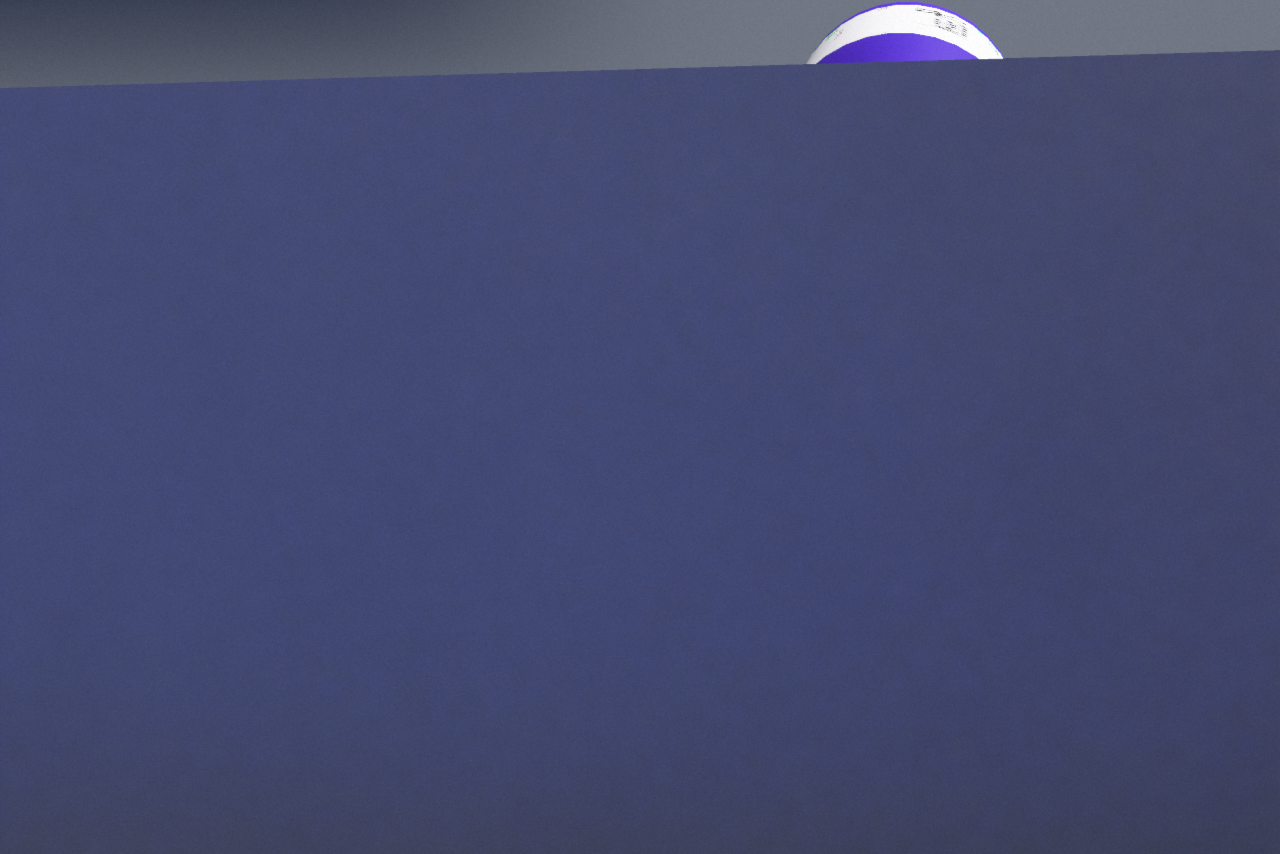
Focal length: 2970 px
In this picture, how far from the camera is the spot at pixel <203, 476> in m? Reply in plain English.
The scene depth at the spot at pixel <203, 476> is 0.604m.
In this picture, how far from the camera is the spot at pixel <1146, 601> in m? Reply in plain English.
The scene depth at the spot at pixel <1146, 601> is 0.583m.
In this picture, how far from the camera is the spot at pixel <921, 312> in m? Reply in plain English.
The scene depth at the spot at pixel <921, 312> is 0.584m.
